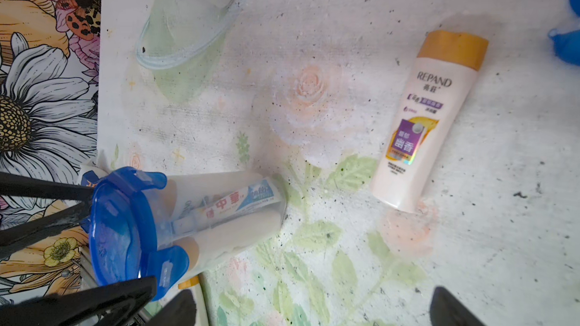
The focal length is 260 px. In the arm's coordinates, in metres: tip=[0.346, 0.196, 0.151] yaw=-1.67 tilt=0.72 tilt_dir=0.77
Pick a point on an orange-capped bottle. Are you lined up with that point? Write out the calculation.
Orange-capped bottle: pixel (429, 122)
Going straight down, the gripper lands at: (408, 214)
Offset right in the picture ≈ 0.018 m
Offset up in the picture ≈ 0.067 m
Picture right, in the arm's axes = (cos(yaw), sin(yaw)) = (cos(-1.67), sin(-1.67)) = (-0.099, -0.995)
Picture up, in the arm's axes = (-sin(yaw), cos(yaw)) = (0.995, -0.099)
Move = offset right × picture right + offset up × picture up = 0.018 × (-0.099, -0.995) + 0.067 × (0.995, -0.099) = (0.065, -0.025) m
Goal = tip + move = (0.346, 0.196) + (0.065, -0.025) = (0.411, 0.171) m
Distance to move = √(0.065² + (-0.025)²) = 0.070 m
Lined up (within 0.02 m)? 0.070 ≥ 0.02, so no
